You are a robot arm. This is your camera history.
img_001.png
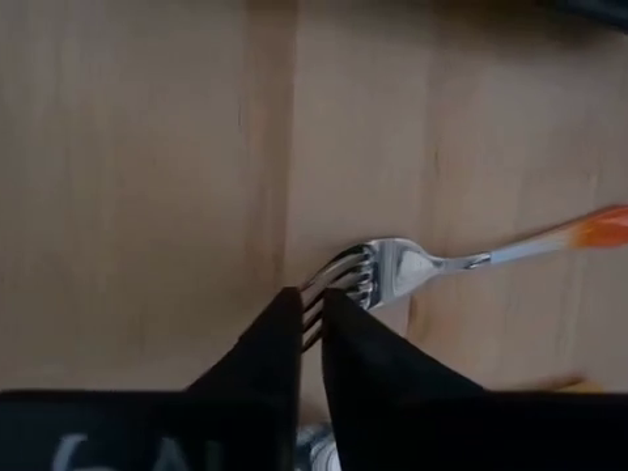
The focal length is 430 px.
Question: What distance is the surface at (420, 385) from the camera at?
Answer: It's roughly 6.2 cm from the lens.

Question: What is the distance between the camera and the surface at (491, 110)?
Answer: Roughly 14.0 cm from the viewpoint.

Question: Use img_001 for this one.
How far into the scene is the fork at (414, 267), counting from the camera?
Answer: The fork at (414, 267) sits about 12.8 cm away.

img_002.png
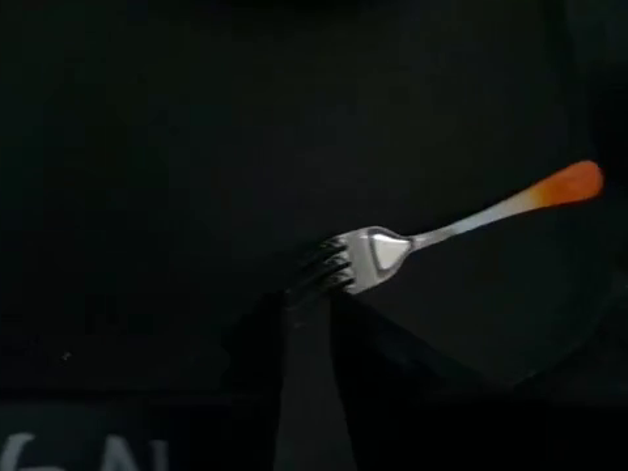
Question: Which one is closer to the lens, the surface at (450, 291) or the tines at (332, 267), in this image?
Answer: I'd say the tines at (332, 267).

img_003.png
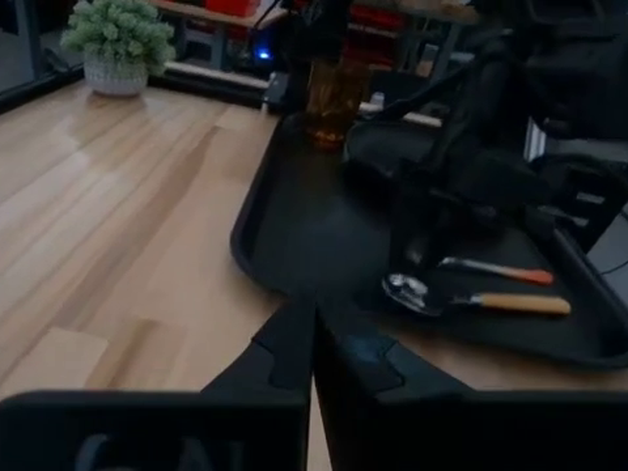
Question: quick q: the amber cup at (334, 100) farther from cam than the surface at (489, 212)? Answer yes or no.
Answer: yes

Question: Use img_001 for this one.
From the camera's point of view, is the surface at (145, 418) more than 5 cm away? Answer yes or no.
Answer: no

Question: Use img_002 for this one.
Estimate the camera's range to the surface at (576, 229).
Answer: That's 20.6 cm.

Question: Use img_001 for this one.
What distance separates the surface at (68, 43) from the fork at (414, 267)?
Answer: Approximately 10.4 cm.

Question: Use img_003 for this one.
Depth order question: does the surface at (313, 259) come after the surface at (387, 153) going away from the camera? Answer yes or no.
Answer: no

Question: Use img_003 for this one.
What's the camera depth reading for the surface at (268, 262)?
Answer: That's 37.0 cm.

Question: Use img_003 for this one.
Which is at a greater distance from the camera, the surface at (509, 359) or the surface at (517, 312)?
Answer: The surface at (517, 312) is further away.

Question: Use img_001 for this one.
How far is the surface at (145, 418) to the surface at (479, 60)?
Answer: It's about 13.8 cm.

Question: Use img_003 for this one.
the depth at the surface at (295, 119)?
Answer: Close to 65.9 cm.

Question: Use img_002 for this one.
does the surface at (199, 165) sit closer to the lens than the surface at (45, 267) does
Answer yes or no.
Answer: no

